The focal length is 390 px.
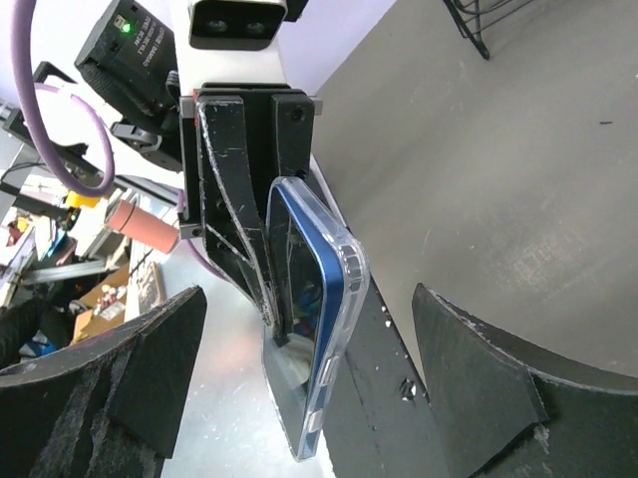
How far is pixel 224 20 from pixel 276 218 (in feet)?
0.309

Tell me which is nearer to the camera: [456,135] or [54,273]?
[456,135]

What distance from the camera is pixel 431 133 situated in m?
0.440

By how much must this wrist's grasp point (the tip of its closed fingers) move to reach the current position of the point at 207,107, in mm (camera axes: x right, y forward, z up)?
(-50, 37, 85)

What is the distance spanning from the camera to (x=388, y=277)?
1.329ft

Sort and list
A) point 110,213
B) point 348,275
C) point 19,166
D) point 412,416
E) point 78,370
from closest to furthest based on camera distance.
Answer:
point 78,370, point 348,275, point 412,416, point 19,166, point 110,213

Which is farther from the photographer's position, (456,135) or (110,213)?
(110,213)

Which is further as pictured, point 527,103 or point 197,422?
point 197,422

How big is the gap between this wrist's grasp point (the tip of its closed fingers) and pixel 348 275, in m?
0.021

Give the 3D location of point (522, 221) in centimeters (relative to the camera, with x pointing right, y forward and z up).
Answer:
(17.2, 32.7, 1.8)

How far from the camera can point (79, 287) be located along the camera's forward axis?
284.8 centimetres

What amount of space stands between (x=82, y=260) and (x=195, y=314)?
2.937m

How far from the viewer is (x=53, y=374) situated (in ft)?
0.227

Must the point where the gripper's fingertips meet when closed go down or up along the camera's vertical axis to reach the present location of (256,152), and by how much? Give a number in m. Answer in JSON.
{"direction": "up", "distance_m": 0.070}

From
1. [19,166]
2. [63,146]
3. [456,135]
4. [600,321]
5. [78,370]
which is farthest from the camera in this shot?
[19,166]

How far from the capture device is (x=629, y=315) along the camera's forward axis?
25.3 centimetres

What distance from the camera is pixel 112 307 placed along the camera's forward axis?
7.112 ft

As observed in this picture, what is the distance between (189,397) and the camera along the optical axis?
1.868 feet

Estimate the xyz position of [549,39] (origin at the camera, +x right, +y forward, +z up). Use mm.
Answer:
(225, 376, 198)

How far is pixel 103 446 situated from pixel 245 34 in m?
0.184

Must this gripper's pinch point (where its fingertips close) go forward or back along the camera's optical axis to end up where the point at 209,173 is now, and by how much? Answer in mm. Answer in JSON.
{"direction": "forward", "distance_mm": 64}

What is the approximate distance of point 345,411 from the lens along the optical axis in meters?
0.371

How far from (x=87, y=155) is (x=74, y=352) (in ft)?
1.573

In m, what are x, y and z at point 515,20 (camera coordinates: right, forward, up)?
(0.212, 0.414, 0.239)

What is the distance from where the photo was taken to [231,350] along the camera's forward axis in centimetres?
54.3

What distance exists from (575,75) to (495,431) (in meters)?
0.375

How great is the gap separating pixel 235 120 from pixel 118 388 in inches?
5.70
